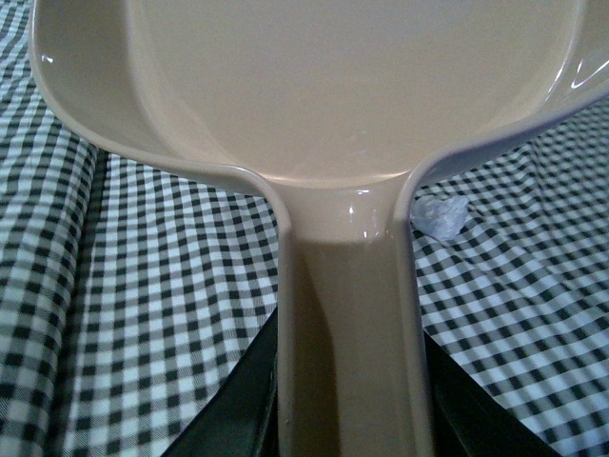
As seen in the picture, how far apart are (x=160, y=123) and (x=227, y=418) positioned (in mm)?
142

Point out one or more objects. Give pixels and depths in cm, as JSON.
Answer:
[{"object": "dustpan", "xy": [314, 86], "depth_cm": 16.1}]

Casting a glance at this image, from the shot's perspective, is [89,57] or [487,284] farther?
[487,284]

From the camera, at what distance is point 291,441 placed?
0.225 feet

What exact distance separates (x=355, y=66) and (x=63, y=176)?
0.353m

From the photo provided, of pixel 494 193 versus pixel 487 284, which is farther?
pixel 494 193

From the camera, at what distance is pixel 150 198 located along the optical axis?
0.457 m

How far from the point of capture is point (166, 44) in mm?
178

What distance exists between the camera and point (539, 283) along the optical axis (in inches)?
14.86

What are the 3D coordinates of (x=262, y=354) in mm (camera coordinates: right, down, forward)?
(-8, 24, 77)

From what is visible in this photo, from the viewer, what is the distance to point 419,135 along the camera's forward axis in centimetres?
14.9

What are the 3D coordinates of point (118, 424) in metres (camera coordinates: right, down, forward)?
(-0.138, 0.141, 0.279)

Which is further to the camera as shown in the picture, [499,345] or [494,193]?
[494,193]

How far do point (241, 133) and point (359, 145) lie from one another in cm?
5.0

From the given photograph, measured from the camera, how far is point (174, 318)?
34.3 centimetres

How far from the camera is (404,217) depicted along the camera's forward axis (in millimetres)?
76

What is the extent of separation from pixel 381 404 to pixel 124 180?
1.580ft

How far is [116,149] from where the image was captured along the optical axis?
0.319 ft
